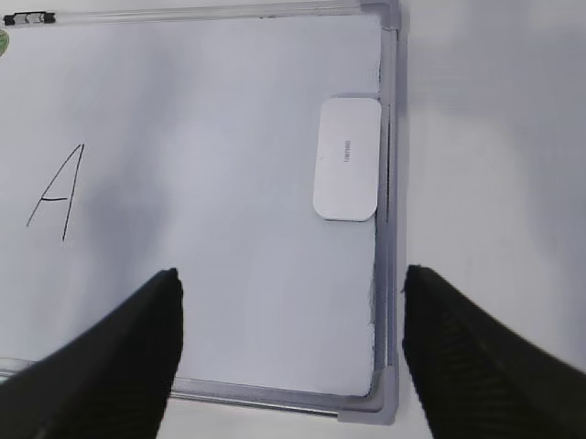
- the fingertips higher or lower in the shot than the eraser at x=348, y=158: Lower
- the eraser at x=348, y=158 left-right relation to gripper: Right
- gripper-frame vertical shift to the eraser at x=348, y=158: 69 millimetres down
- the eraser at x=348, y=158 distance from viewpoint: 439 millimetres
